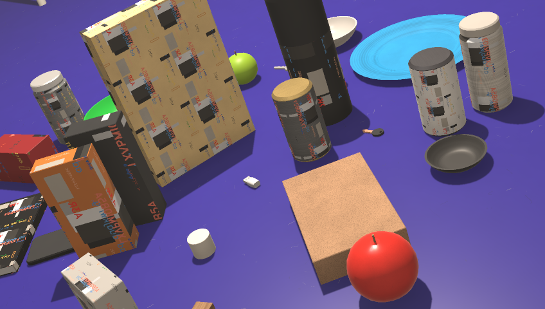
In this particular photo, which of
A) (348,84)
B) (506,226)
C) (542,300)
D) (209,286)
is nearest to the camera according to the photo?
(542,300)

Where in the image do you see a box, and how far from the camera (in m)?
(22, 155), 1.320 m

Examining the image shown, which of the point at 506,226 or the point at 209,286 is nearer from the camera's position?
the point at 506,226

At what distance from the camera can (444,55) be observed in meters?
1.022

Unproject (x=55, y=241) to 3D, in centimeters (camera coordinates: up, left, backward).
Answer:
(-14.1, 35.3, -114.9)

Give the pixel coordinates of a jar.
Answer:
(485, 62)

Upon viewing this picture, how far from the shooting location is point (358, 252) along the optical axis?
0.802 meters

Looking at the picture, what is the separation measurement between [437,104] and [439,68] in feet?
0.191

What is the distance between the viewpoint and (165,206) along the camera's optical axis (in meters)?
1.144

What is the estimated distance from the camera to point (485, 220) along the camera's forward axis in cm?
88.9

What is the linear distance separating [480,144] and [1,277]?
765 millimetres

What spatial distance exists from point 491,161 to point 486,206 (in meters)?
0.097

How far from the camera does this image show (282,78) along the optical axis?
4.640ft

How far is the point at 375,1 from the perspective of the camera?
159.8cm

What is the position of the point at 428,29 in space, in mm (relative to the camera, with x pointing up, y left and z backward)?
(244, -306, -1379)

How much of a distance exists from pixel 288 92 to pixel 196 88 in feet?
0.604

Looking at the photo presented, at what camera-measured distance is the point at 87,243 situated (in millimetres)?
1066

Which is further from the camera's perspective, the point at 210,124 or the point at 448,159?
the point at 210,124

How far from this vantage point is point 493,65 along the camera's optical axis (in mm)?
1035

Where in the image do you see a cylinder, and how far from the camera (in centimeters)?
(201, 243), 98.8 centimeters
